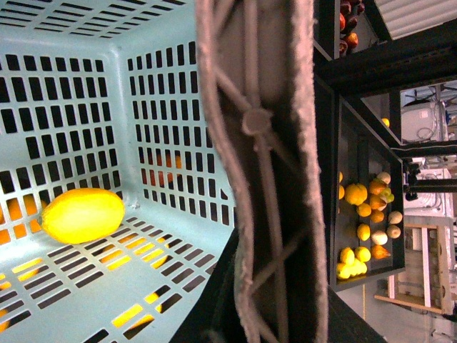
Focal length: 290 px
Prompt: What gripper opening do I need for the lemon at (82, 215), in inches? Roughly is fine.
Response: 2

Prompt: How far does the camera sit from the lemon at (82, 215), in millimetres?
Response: 276

